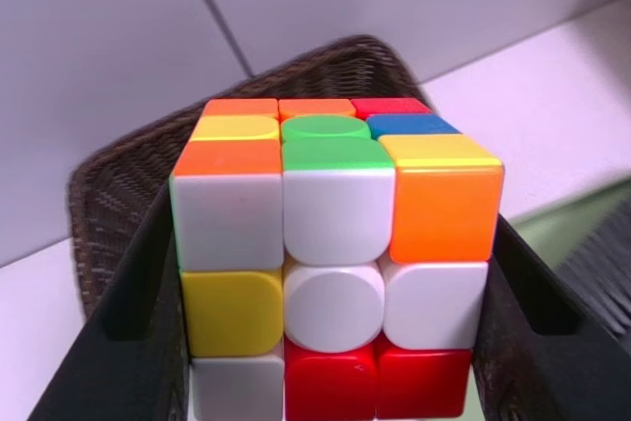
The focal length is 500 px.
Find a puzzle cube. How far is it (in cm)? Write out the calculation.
Pixel: (331, 271)
Endpoints: (284, 308), (383, 308)
Size in the image = 383 - 284 = 99 px
Actual size ≈ 2.0 cm
Depth = focal length · actual size / size in the image = 500 · 2.0 / 99 = 10.1 cm
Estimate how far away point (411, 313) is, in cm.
10.2
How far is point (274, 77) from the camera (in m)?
0.42
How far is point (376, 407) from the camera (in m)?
0.11
